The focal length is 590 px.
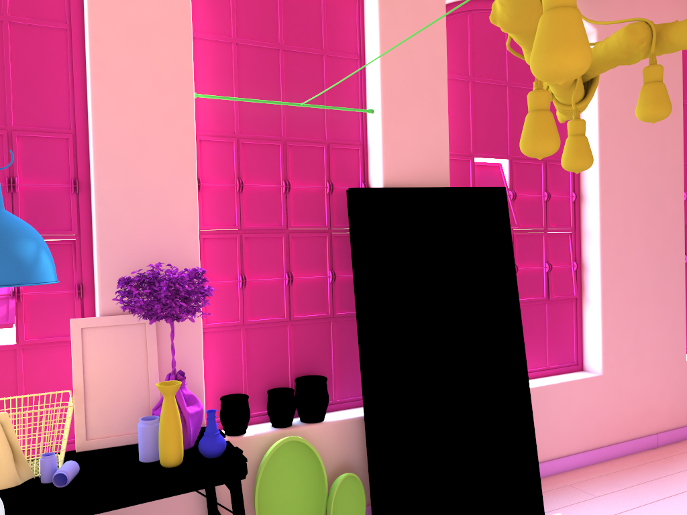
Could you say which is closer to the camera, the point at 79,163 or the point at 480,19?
the point at 79,163

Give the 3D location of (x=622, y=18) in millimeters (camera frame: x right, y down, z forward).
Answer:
(2333, -2054, 4967)

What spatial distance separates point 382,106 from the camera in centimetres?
393

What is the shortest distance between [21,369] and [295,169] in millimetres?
1973

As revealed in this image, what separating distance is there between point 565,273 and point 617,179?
0.89 meters

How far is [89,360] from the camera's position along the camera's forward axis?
3097 millimetres

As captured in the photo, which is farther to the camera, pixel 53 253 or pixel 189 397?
pixel 53 253

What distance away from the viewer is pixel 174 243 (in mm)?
3337

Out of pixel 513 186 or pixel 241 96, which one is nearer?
pixel 241 96

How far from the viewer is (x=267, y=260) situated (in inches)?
150

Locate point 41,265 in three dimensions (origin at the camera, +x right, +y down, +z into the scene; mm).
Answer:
(-1192, 6, 2346)

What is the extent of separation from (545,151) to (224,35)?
2.73m

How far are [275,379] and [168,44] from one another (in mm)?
2111

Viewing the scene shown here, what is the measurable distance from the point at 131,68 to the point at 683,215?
4.75m

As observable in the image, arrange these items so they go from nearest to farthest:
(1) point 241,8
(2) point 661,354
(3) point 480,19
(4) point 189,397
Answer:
(4) point 189,397
(1) point 241,8
(3) point 480,19
(2) point 661,354

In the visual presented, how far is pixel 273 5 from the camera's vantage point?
12.5 ft

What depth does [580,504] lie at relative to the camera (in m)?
4.09

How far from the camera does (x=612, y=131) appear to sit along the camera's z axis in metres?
4.92

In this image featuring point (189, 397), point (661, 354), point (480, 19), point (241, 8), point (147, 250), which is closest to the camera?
point (189, 397)

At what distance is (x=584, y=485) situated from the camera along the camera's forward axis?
4404 mm

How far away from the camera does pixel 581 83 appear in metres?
2.04

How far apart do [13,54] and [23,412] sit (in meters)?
1.88

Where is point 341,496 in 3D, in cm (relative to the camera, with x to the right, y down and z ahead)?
(-1, 143, 367)
